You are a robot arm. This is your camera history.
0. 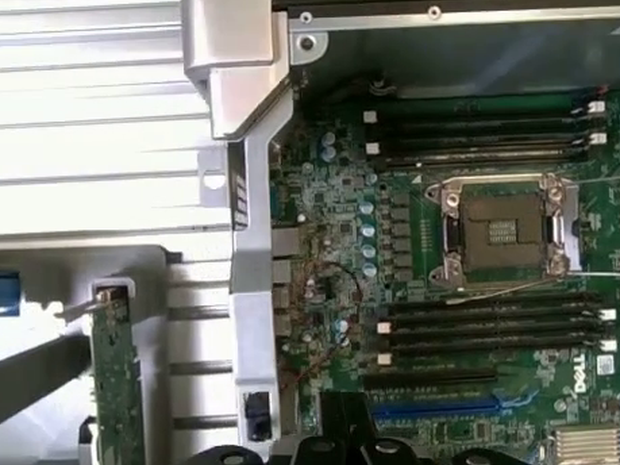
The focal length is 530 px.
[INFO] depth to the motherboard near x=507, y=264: 360 mm
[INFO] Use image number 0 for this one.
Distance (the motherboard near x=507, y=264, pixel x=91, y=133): 304 mm
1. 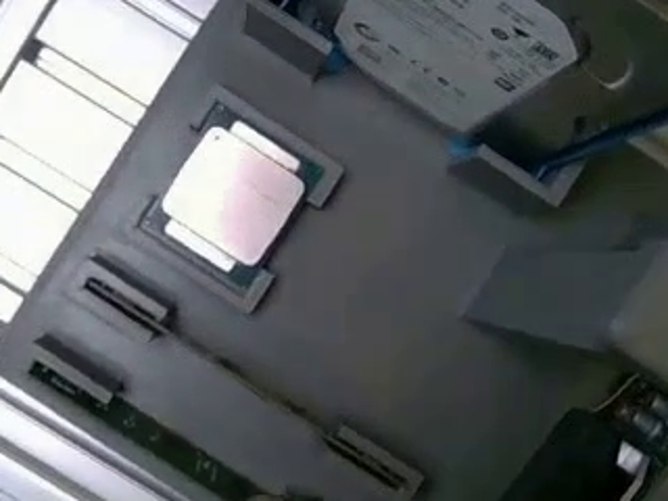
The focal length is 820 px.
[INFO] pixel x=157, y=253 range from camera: 302 mm
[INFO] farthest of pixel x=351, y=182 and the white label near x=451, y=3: pixel x=351, y=182
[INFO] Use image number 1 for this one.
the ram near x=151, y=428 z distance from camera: 297 mm
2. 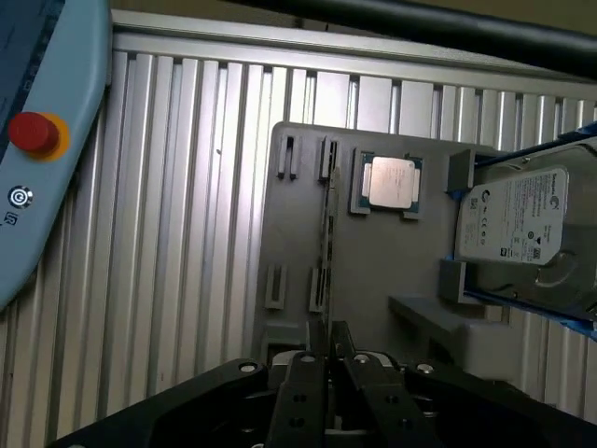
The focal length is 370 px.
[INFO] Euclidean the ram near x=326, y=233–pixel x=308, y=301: 60 mm
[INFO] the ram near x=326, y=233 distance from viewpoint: 316 mm
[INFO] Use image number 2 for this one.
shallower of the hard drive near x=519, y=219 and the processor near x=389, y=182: the hard drive
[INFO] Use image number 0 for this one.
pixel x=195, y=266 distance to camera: 377 mm
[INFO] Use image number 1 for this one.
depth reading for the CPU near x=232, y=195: 299 mm
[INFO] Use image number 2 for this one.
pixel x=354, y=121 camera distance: 335 mm
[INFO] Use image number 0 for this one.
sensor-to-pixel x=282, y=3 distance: 211 mm
